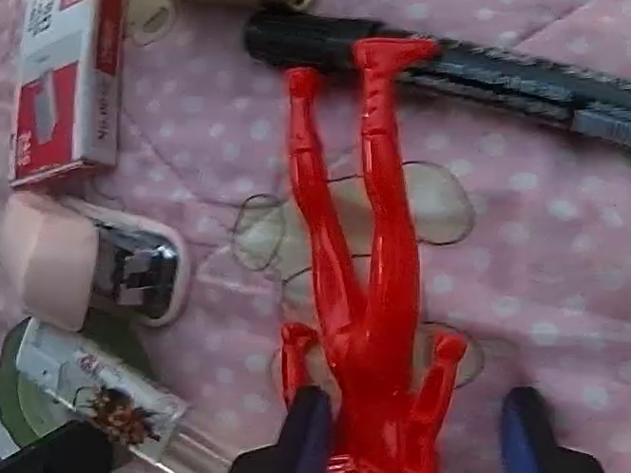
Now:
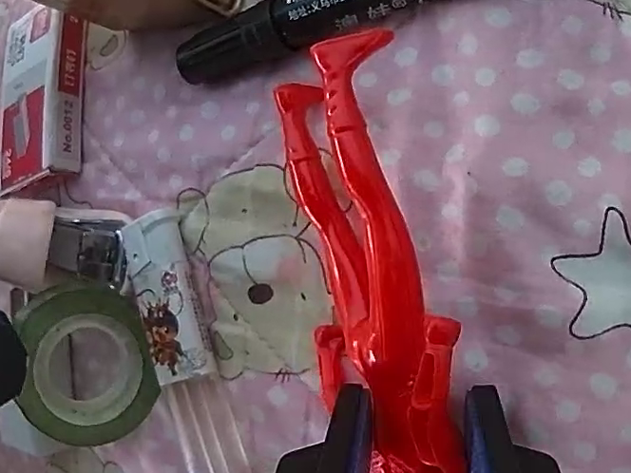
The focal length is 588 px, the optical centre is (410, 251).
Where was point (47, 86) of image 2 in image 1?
[82, 63]
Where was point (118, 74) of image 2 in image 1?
[169, 53]
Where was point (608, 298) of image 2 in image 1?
out of view
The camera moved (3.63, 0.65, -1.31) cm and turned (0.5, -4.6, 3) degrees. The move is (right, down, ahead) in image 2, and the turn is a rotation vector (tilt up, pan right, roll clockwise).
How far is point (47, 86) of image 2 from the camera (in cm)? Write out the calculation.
In image 1: (82, 63)
Lens distortion: too large to triangulate
Depth by eye ≈ 16.3 cm
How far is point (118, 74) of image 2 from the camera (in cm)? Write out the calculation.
In image 1: (169, 53)
Lens distortion: too large to triangulate
Depth by eye ≈ 17.0 cm
